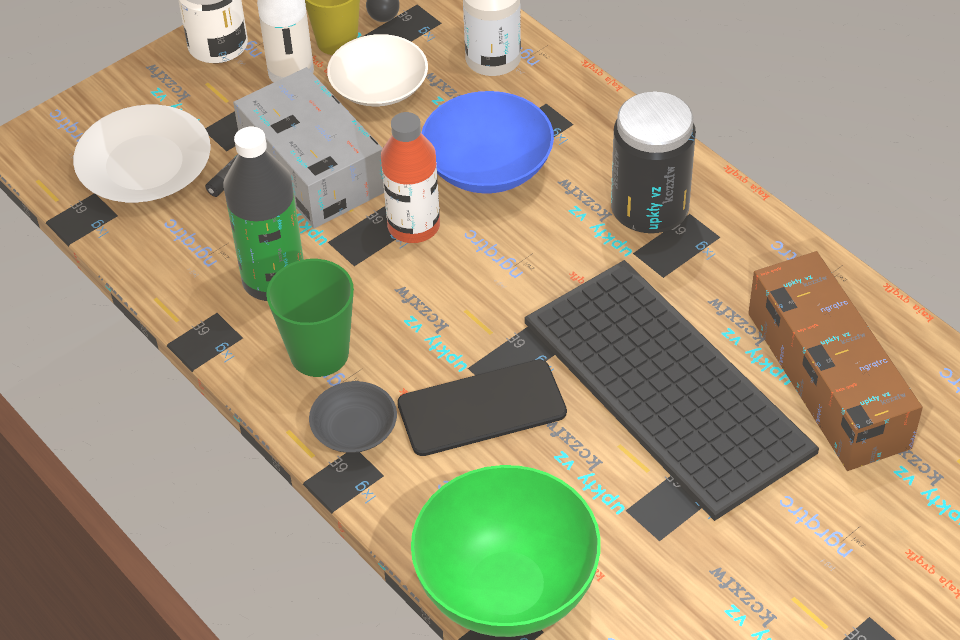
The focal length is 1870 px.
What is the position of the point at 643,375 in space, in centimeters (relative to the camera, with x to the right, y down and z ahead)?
(16.2, 5.5, 185.6)

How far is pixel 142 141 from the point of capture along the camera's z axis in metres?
2.102

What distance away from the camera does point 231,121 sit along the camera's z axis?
2124 millimetres

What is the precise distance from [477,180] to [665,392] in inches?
14.07

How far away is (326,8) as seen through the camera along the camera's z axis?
212.1 cm

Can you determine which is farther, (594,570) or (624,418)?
(624,418)

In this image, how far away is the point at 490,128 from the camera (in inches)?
82.27

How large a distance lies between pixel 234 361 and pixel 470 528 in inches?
12.84

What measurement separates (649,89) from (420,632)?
3.492 ft

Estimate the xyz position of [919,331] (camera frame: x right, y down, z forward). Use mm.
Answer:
(447, 12, 1903)

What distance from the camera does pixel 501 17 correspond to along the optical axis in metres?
2.094

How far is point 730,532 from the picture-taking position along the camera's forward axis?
69.13 inches

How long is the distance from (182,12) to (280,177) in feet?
1.277

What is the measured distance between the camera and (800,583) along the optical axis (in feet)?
5.639

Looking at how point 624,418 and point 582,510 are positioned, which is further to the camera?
point 624,418

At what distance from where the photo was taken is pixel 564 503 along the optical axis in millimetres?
1721
